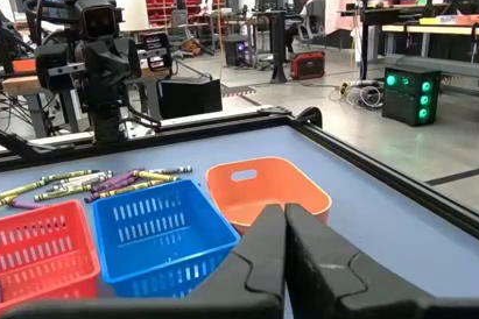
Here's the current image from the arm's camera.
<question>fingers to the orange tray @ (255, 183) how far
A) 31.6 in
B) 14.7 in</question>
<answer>B)</answer>
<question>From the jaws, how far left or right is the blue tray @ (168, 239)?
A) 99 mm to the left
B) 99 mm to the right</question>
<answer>A)</answer>
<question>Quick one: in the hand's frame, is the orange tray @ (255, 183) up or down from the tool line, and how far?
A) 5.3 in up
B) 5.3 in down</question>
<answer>B)</answer>
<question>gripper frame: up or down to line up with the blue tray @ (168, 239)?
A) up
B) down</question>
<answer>B)</answer>
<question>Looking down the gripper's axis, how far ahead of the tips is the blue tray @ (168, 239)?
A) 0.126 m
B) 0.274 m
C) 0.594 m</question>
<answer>B)</answer>
